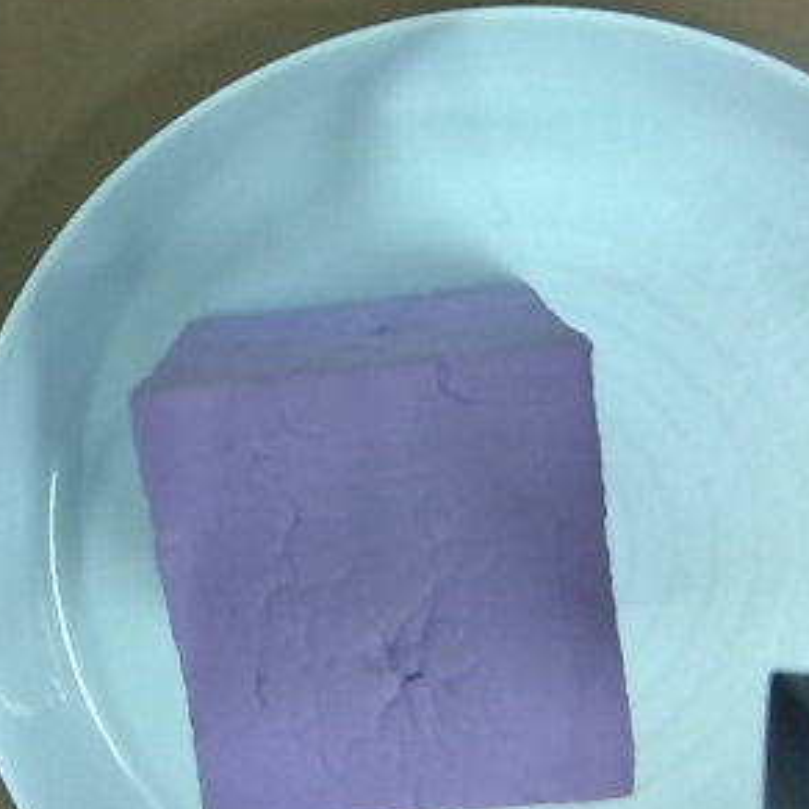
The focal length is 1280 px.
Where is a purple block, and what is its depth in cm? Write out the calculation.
Pixel: (369, 475)
Edge pixels: (165, 583), (605, 535)
Size in the image = sqrt((605 - 165)^2 + (583 - 535)^2) = 443 px
True size: about 5.8 cm
Distance = focal length * true size / size in the image = 1280 * 5.8 / 443 = 16.8 cm
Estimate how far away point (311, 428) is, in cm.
16.6
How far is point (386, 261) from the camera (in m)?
0.221
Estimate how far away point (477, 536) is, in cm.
16.6
